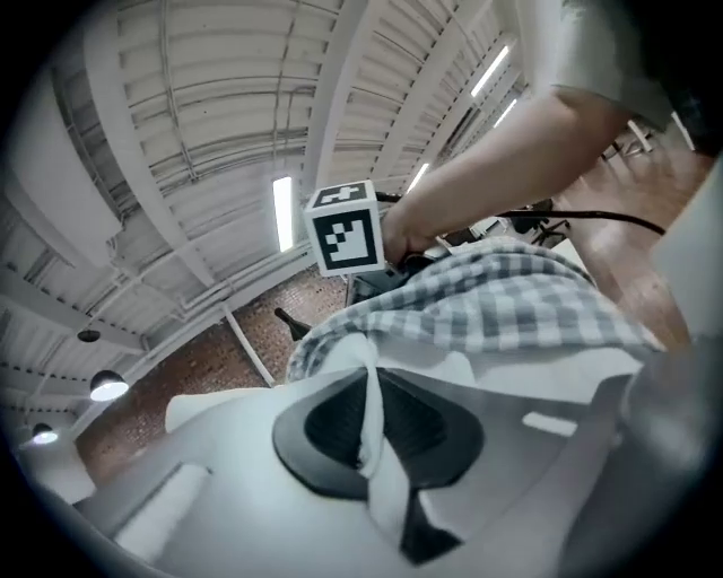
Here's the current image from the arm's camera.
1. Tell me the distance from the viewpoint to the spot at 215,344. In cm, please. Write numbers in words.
Two hundred sixteen centimetres
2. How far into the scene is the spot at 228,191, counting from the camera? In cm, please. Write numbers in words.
One hundred fifty-four centimetres
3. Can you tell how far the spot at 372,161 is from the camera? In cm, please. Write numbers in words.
Two hundred ninety centimetres
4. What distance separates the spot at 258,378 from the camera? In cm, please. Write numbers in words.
Two hundred twenty-one centimetres
